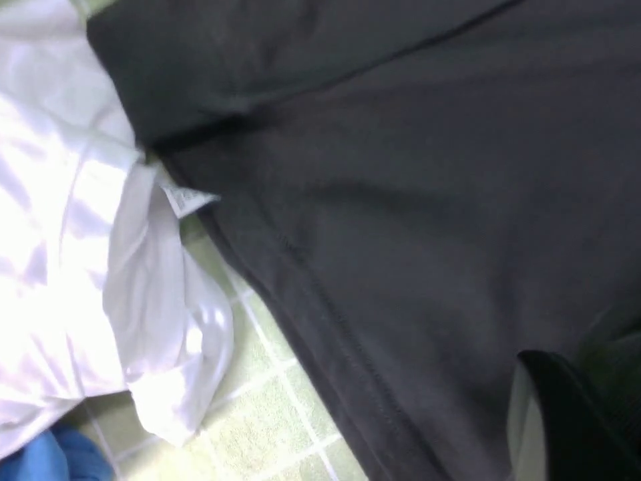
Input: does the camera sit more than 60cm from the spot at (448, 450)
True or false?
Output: false
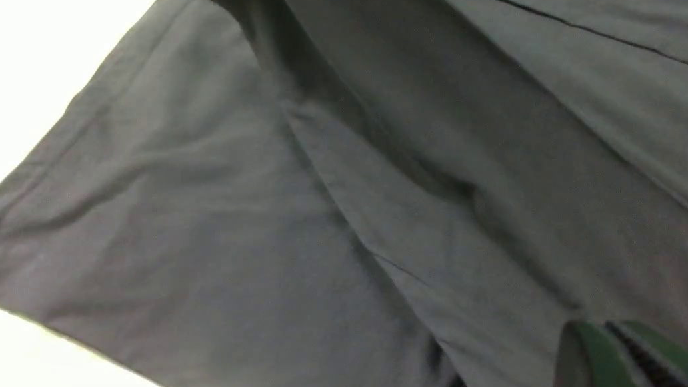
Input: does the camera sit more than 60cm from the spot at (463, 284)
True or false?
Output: false
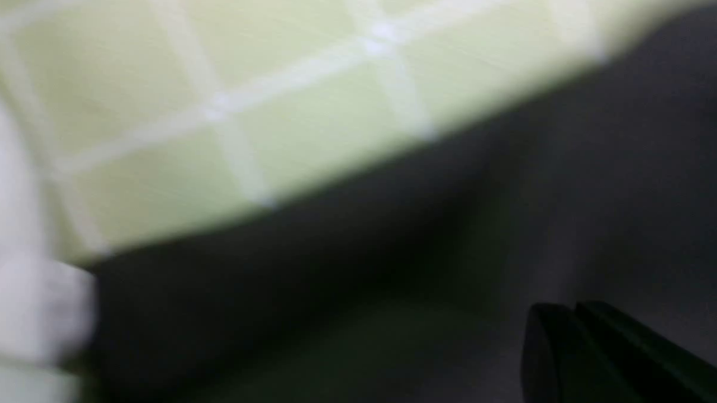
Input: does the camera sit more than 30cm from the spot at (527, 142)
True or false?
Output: false
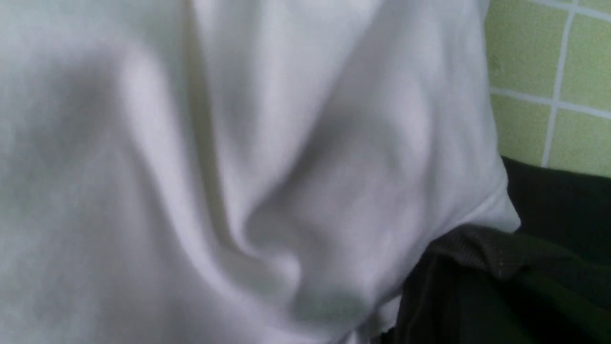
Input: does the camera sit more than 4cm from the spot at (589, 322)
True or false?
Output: true
